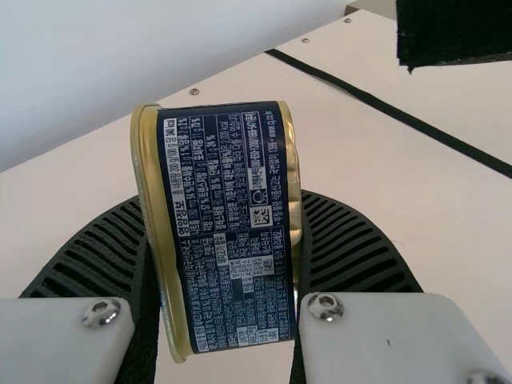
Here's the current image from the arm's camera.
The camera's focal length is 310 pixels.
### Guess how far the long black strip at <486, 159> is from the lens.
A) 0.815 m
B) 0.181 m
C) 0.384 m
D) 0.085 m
C

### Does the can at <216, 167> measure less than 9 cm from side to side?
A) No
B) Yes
B

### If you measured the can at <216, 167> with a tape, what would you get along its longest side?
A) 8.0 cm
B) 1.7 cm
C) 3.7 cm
A

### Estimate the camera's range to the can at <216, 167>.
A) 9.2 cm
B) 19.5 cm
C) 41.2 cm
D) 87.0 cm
A

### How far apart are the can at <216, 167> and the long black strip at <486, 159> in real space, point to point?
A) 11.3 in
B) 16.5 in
B

